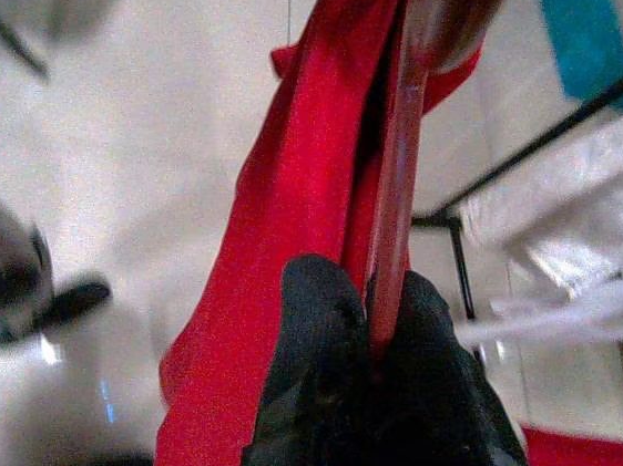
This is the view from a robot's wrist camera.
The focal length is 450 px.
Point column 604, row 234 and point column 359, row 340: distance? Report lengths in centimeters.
50 centimeters
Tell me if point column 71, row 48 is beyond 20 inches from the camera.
Yes
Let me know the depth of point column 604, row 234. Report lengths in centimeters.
46 centimeters
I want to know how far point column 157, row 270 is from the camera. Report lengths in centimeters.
79 centimeters
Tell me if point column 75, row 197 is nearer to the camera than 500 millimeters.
No
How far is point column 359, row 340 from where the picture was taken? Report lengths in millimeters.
68 millimeters
